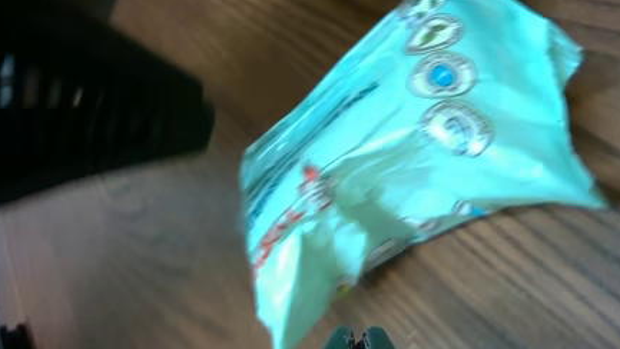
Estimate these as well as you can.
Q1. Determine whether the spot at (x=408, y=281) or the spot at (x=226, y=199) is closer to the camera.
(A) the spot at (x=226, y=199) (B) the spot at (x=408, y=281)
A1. (B) the spot at (x=408, y=281)

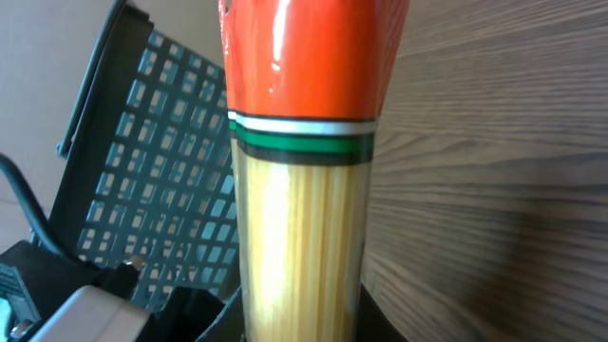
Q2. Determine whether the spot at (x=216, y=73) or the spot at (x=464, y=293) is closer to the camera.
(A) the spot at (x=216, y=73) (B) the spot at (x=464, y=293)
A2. (B) the spot at (x=464, y=293)

